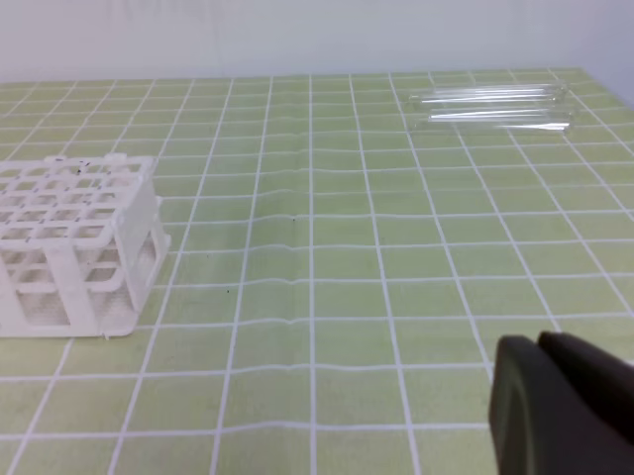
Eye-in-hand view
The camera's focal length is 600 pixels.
### Which one is less deep in the scene, pixel (x=581, y=158) or pixel (x=460, y=290)?
Pixel (x=460, y=290).

### Between pixel (x=268, y=49) and pixel (x=369, y=351), what's the distance? Give it in centimeters.
50.0 centimeters.

### nearer the camera? pixel (x=75, y=280) or pixel (x=268, y=49)
Pixel (x=75, y=280).

### Can you measure pixel (x=269, y=351) to pixel (x=116, y=444)? Give it in centimeters.
9.5 centimeters.

